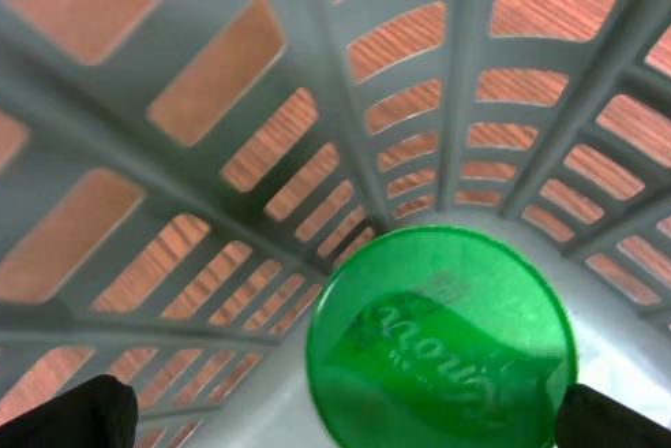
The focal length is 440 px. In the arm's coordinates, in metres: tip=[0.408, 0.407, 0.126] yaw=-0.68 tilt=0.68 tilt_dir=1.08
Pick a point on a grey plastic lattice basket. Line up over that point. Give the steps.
Grey plastic lattice basket: at (62, 159)
Where the gripper would land: (346, 396)
Offset right in the picture: about -0.032 m
Offset up in the picture: about 0.037 m
Picture right, in the arm's axes = (cos(yaw), sin(yaw)) = (cos(-0.68), sin(-0.68)) = (0.778, -0.629)
Picture up, in the arm's axes = (-sin(yaw), cos(yaw)) = (0.629, 0.778)
Move = offset right * picture right + offset up * picture up = -0.032 * (0.778, -0.629) + 0.037 * (0.629, 0.778) = (-0.002, 0.049) m
Target = tip + move = (0.408, 0.407) + (-0.002, 0.049) = (0.406, 0.456) m
Distance to move = sqrt((-0.002)^2 + 0.049^2) = 0.049 m
Lined up before moving (within 0.02 m)? 0.049 >= 0.02, so no
